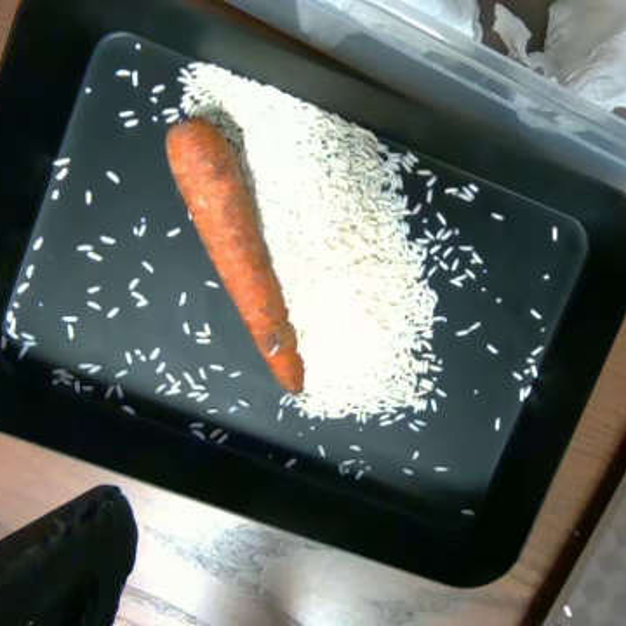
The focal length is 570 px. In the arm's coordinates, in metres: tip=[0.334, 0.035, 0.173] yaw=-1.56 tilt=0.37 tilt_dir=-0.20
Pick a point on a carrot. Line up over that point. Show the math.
Carrot: at (200, 155)
Spot straight below the gripper: (349, 350)
Gap right in the image ≈ -0.063 m
Gap up in the image ≈ 0.086 m
Image right, in the arm's axes = (cos(yaw), sin(yaw)) = (cos(-1.56), sin(-1.56)) = (0.011, -1.000)
Image up, in the arm's axes = (-sin(yaw), cos(yaw)) = (1.000, 0.011)
Move = gap right · image right + gap up · image up = -0.063 · (0.011, -1.000) + 0.086 · (1.000, 0.011) = (0.085, 0.064) m
Target = tip + move = (0.334, 0.035) + (0.085, 0.064) = (0.419, 0.099) m
Distance to move = √(0.085² + 0.064²) = 0.106 m
Lined up already (within 0.02 m)? 0.106 ≥ 0.02, so no
